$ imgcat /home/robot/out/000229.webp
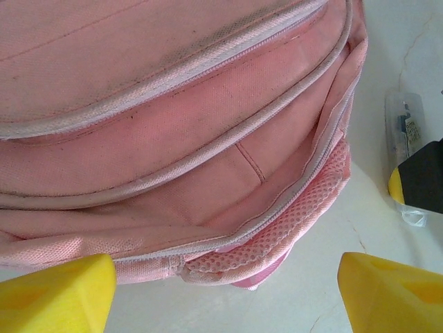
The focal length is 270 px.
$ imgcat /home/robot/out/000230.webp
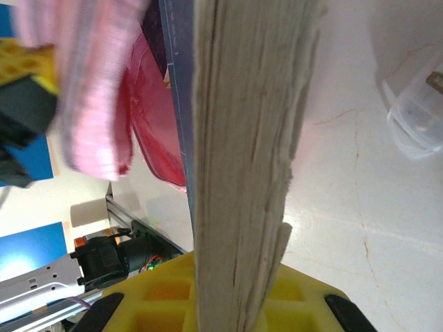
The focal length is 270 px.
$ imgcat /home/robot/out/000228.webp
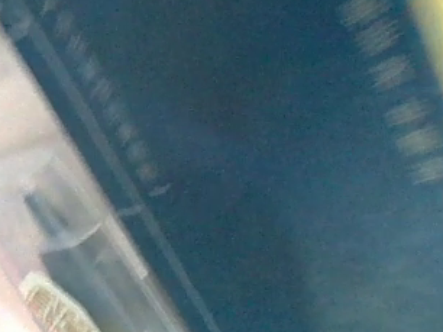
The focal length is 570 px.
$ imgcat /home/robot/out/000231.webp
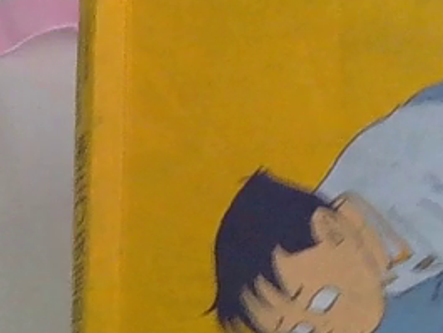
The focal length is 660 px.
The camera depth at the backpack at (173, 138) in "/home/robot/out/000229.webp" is 12.4 cm.
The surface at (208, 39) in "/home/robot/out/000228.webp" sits 10.2 cm from the camera.
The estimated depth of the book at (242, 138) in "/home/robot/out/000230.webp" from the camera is 5.0 cm.
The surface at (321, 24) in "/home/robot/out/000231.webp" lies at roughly 15.1 cm from the camera.
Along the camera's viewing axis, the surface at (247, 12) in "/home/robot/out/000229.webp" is 13.5 cm out.
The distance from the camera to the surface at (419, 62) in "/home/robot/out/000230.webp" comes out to 16.9 cm.
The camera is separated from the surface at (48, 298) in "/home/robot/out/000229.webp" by 6.4 cm.
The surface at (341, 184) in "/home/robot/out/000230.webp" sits 22.3 cm from the camera.
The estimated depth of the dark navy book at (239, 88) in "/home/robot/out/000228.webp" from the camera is 10.4 cm.
